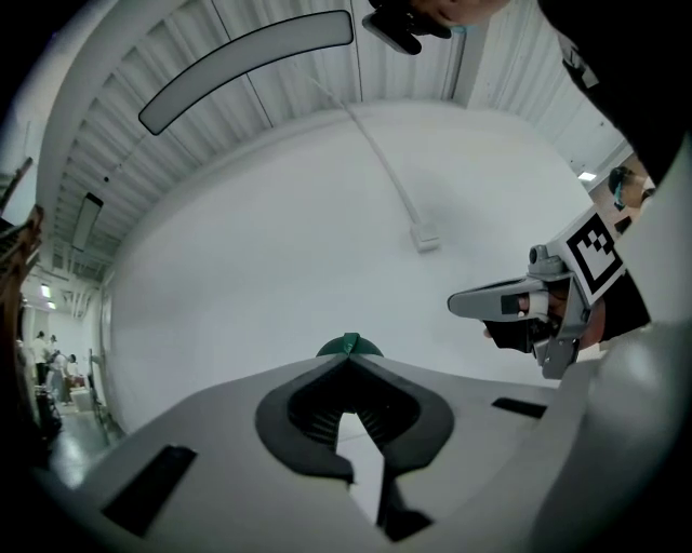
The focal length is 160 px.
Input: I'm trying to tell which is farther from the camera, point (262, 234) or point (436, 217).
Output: Measured from the camera, the farther of point (262, 234) and point (436, 217) is point (262, 234).
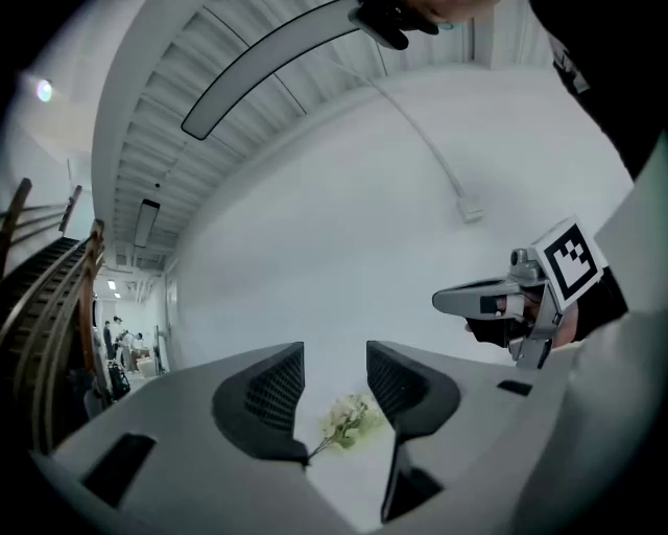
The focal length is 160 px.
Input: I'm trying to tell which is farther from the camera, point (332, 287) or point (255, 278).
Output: Measured from the camera, the farther of point (332, 287) and point (255, 278) is point (255, 278).
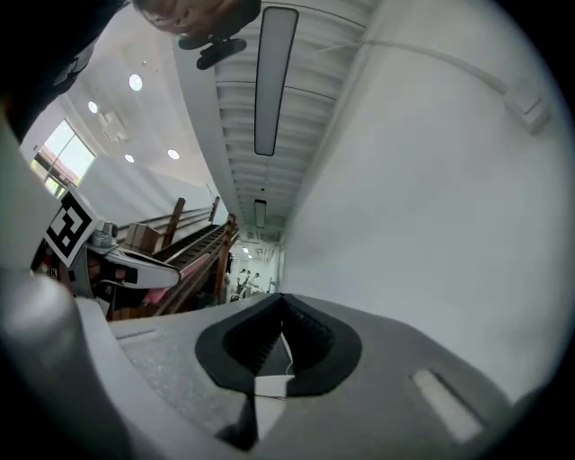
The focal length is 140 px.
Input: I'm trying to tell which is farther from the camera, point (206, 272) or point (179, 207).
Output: Measured from the camera, the farther of point (206, 272) and point (179, 207) is point (179, 207).
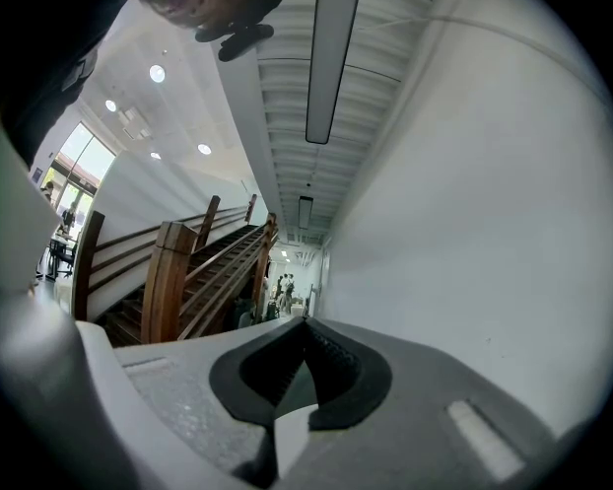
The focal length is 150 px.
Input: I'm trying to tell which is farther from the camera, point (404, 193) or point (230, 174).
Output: Measured from the camera, the farther of point (404, 193) and point (230, 174) is point (230, 174).
